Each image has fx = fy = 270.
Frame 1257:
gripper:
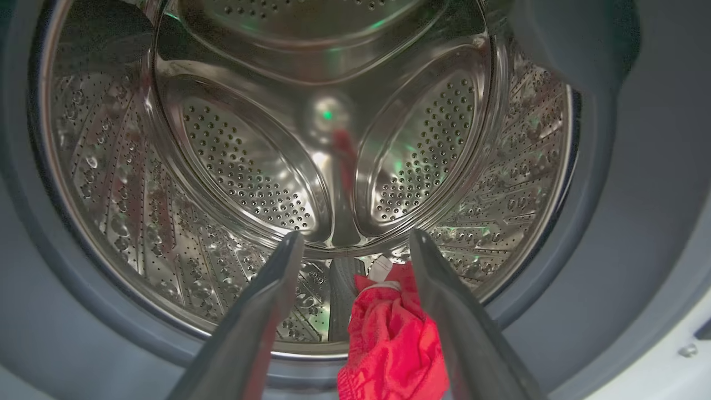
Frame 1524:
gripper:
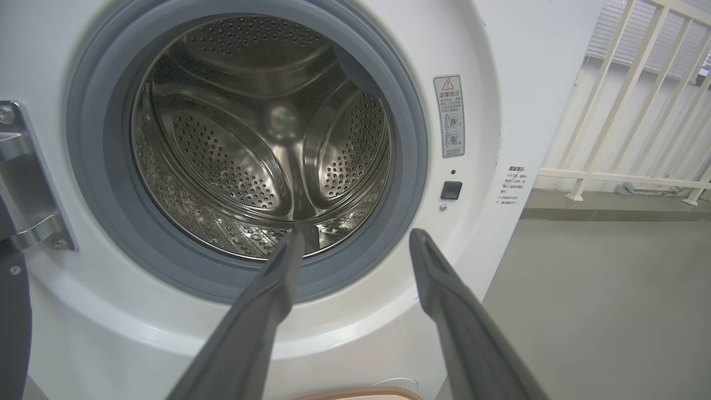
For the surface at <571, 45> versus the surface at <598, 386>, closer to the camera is the surface at <571, 45>.
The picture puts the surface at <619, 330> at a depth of 0.879 m.
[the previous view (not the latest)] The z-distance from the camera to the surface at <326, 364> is 0.221 m.
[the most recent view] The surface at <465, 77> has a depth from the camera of 0.235 m.
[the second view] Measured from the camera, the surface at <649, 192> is 1.570 m away.
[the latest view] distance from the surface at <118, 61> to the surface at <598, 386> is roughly 1.104 m
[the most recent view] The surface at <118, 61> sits 0.200 m from the camera.
